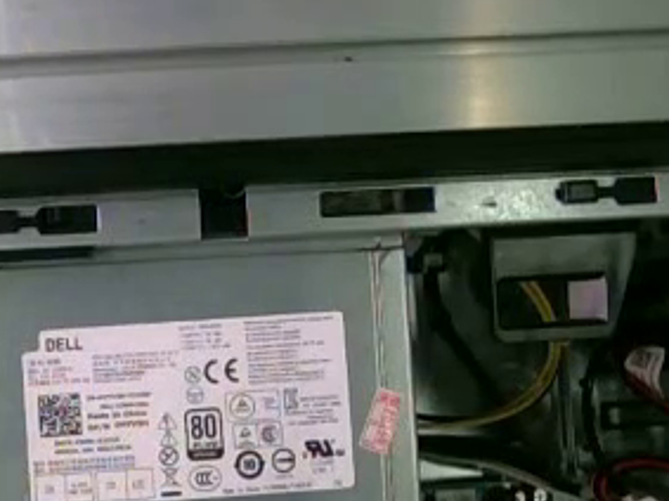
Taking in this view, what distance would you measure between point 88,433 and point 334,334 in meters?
0.064

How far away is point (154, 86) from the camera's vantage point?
38.4 centimetres

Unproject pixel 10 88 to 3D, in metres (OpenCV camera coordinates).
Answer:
(-0.132, -0.067, 0.372)

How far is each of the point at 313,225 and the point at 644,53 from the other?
0.256m

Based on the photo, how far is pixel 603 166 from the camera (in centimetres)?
23.3

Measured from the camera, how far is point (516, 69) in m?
0.414

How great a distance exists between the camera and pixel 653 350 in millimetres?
333

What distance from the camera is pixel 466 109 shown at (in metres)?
0.409

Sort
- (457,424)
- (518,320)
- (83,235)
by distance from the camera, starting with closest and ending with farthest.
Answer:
(83,235) < (518,320) < (457,424)

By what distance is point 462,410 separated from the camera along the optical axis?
1.281ft

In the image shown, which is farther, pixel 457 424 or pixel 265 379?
pixel 457 424

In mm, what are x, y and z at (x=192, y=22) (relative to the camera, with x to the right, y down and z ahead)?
(-59, -94, 389)

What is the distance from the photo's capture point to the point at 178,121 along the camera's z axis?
38.4 cm

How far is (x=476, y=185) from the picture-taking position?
228 millimetres

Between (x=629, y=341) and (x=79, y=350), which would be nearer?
(x=79, y=350)

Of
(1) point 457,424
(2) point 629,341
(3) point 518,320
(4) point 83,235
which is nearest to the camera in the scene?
(4) point 83,235

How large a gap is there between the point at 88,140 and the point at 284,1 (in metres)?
0.100

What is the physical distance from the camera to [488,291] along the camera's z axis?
0.801 ft

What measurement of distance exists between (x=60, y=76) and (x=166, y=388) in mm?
202

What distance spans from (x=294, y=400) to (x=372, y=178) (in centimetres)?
5.6

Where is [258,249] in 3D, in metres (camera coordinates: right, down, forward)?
(-0.018, 0.000, 0.226)

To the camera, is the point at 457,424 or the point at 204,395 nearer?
the point at 204,395

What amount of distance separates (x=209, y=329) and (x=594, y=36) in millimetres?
264
